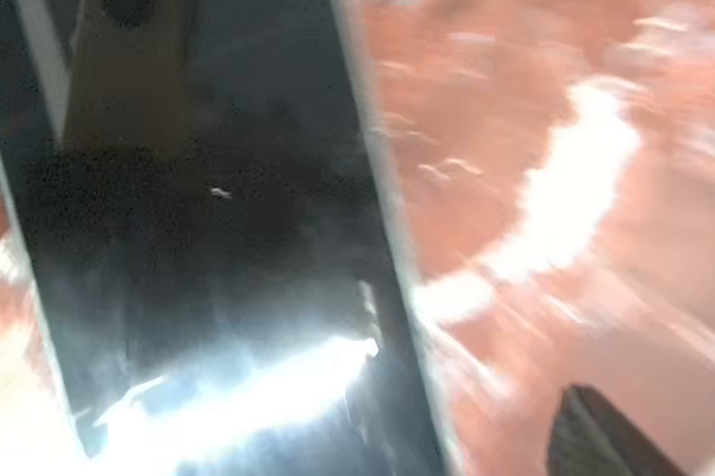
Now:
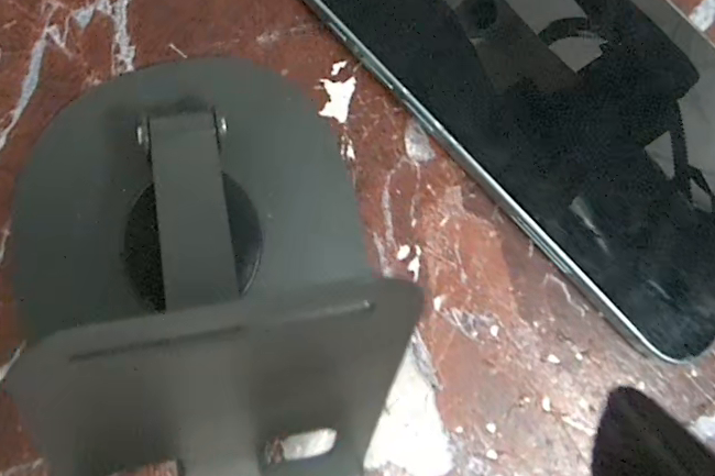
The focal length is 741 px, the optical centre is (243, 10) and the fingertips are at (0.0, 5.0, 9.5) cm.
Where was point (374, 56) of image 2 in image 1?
[0, 132]
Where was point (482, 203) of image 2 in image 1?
[42, 363]
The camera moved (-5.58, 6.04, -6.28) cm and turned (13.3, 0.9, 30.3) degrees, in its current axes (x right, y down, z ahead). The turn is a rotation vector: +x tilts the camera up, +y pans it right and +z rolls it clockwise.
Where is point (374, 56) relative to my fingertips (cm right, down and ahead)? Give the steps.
In image 1: (0, 132)
Lens distortion: small
With the camera's turn undone = (0, 132) rotated by (-13.3, -0.9, -30.3) degrees = (117, 436)
Parallax in y = 436 - 56 = 380 px
Pixels from centre = 436 - 10 = 426 px
Depth = (focal length × move down - pixels from centre × move ahead) / parallax = (741 × 6.04 - 426 × (-6.28)) / 380 = (4475.64 - (-2675.28)) / 380 = 7150.92 / 380 = 18.8 cm
Right of the camera = (x - centre x) × depth / focal length = (374 - 243) × 18.8 / 741 = 3.3 cm
Down from the camera = (y - centre y) × depth / focal length = (56 - 10) × 18.8 / 741 = 1.2 cm
From the fingertips = (right, down, depth) - fingertips = (3.3, 1.2, 18.8) - (0.0, 5.0, 9.5) = (3.3, -3.8, 9.3) cm
Would closing now pinch that exact spot? no
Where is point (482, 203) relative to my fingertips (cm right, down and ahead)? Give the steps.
In image 1: (42, 363)
Lens distortion: small
With the camera's turn undone = (42, 363) rotated by (-13.3, -0.9, -30.3) degrees = (286, 670)
Parallax in y = 670 - 203 = 467 px
Pixels from centre = 670 - 10 = 660 px
Depth = (focal length × move down - pixels from centre × move ahead) / parallax = (741 × 6.04 - 660 × (-6.28)) / 467 = (4475.64 - (-4144.8)) / 467 = 8620.44 / 467 = 18.5 cm
Right of the camera ≈ 6.0 cm
Down from the camera ≈ 4.5 cm
From the fingertips = (right, down, depth) - fingertips = (6.0, 4.5, 18.5) - (0.0, 5.0, 9.5) = (6.0, -0.5, 9.0) cm
Would closing now pinch that exact spot? no
